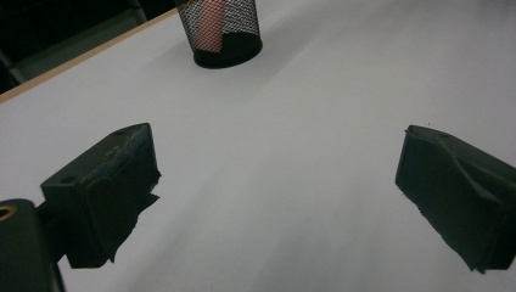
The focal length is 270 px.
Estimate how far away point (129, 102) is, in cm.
27.1
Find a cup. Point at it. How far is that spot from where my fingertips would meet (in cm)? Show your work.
Where the fingertips would meet: at (281, 150), depth ≈ 11.2 cm
Cup: at (222, 31), depth ≈ 27.0 cm
Forward = object depth - fingertip depth = 27.0 - 11.2 = 15.8 cm
Right of the fingertips ≈ -4.7 cm
Down from the fingertips ≈ -12.0 cm
Total distance = √(forward² + right² + down²) = √(15.8² + (-4.7)² + (-12.0)²) = 20.4 cm
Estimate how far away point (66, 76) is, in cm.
35.0
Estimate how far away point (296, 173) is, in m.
0.171
